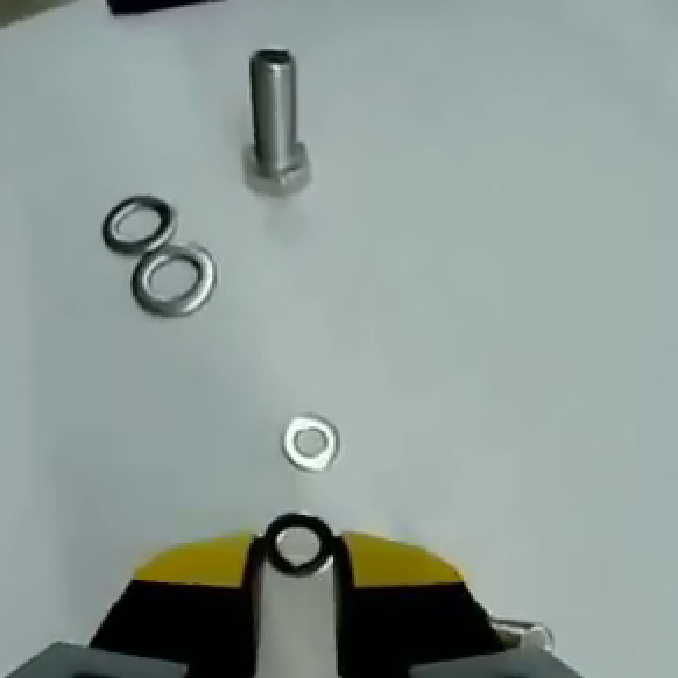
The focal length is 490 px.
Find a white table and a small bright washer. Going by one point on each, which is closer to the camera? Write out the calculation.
White table: pixel (623, 297), depth ≈ 20.1 cm
Small bright washer: pixel (311, 441), depth ≈ 17.2 cm
Comparison: 17.2 < 20.1
Answer: small bright washer
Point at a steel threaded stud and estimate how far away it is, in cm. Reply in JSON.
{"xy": [276, 119], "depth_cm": 20.0}
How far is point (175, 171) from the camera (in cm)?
24.4
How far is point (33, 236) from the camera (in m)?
0.226
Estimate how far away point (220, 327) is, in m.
0.197
